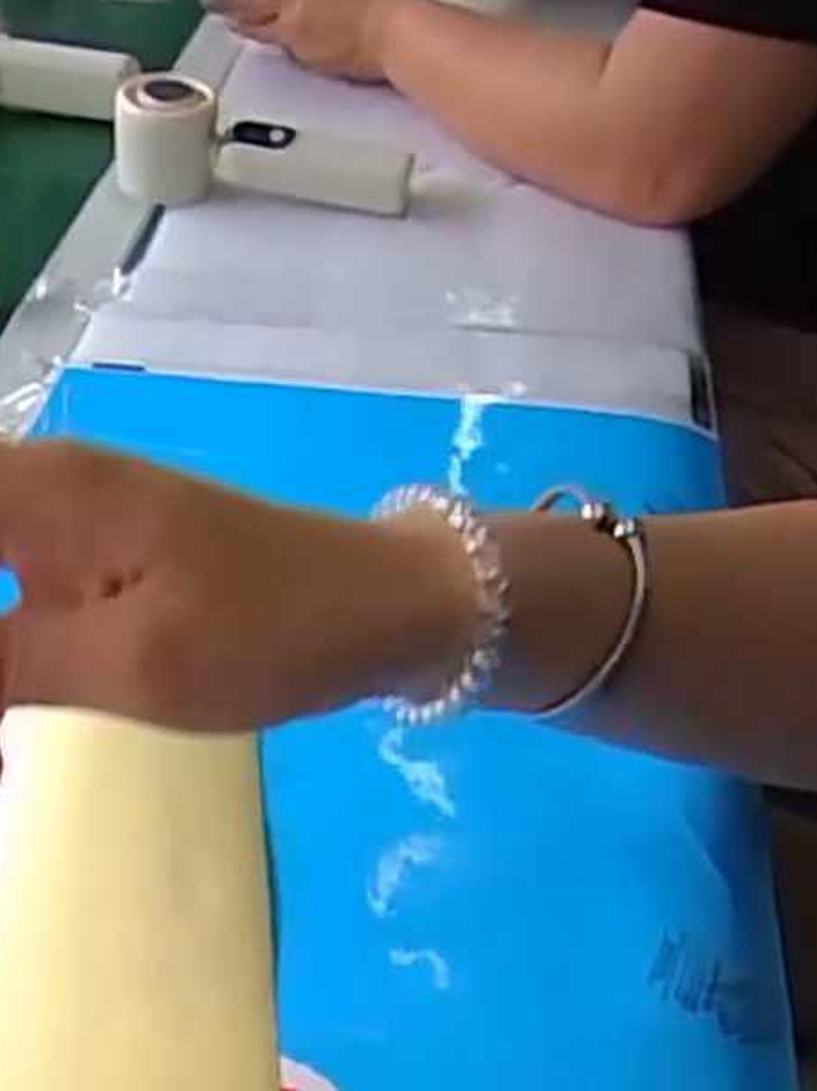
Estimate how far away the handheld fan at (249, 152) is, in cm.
70.8
